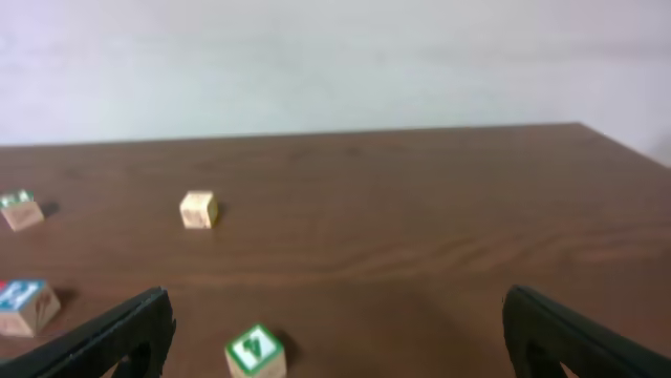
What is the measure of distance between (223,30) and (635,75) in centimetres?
73.4

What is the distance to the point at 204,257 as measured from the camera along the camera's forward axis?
1.125 feet

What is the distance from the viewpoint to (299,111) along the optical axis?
61.0cm

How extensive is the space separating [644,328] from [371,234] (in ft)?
0.790

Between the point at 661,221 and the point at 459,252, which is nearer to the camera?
the point at 459,252

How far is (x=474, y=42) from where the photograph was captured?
0.571m

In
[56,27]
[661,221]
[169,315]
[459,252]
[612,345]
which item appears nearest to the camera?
[612,345]

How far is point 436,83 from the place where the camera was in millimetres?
601

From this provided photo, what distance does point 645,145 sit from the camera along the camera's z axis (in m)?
0.689

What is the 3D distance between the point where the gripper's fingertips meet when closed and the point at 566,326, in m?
0.055

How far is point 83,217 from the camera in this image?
0.397m

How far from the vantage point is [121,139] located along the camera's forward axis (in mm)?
613

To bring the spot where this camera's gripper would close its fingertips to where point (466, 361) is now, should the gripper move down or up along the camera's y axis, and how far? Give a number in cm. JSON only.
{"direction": "down", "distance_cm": 9.4}

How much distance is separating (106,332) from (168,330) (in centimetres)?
2.6

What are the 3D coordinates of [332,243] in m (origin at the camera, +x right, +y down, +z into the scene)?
(0.000, 0.059, 0.361)

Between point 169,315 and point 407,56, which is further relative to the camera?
point 407,56

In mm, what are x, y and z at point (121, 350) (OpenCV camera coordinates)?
(-48, 37, 76)

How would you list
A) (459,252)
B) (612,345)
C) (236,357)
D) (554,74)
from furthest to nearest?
(554,74) > (459,252) > (236,357) > (612,345)

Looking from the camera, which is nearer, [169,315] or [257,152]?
[169,315]

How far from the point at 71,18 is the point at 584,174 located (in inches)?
31.50

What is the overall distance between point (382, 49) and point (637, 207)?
417 mm

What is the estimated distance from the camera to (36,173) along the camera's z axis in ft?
1.592

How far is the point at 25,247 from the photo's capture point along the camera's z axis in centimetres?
35.5

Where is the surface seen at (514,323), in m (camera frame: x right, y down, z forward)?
(0.048, 0.036, 0.088)

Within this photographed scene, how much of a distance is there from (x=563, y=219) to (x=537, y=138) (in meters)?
0.246

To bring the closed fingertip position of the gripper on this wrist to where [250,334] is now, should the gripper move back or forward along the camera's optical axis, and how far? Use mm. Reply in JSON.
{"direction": "forward", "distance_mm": 141}

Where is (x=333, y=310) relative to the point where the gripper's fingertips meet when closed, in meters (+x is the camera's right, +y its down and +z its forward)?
(0.001, 0.070, 0.195)
